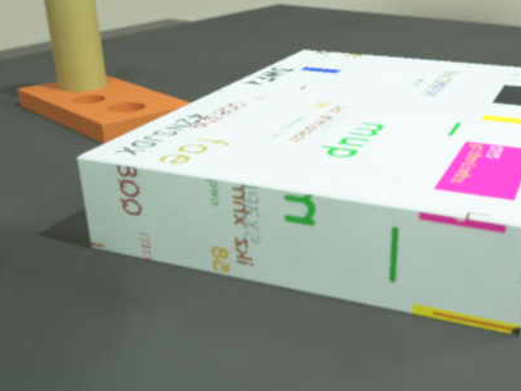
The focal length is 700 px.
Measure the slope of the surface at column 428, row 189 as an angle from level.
0 degrees
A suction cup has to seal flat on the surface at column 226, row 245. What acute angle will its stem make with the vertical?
90 degrees
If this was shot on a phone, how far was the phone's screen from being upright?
22 degrees
